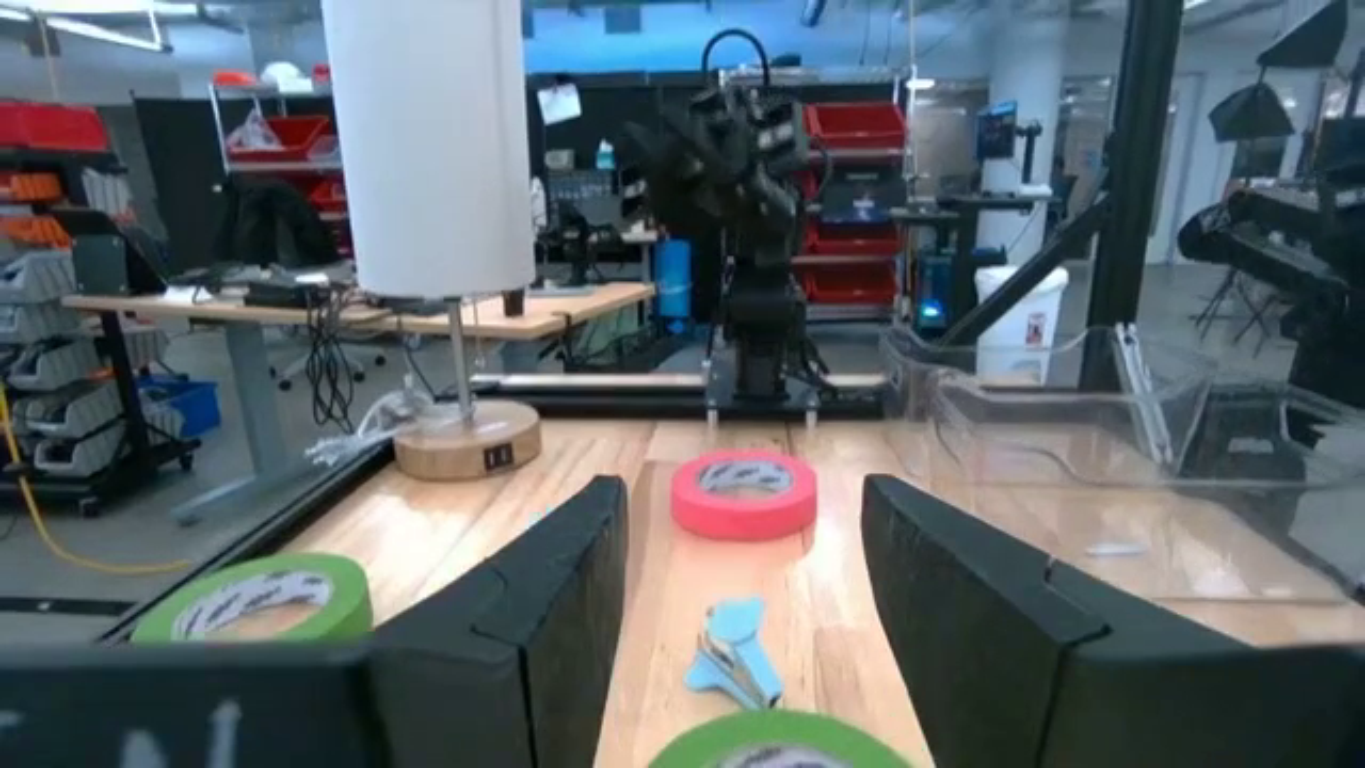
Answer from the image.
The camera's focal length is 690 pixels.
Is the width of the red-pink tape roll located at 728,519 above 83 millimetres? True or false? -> true
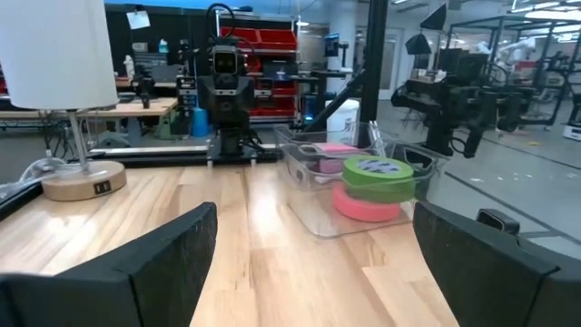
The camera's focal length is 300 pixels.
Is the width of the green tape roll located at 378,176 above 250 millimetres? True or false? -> false
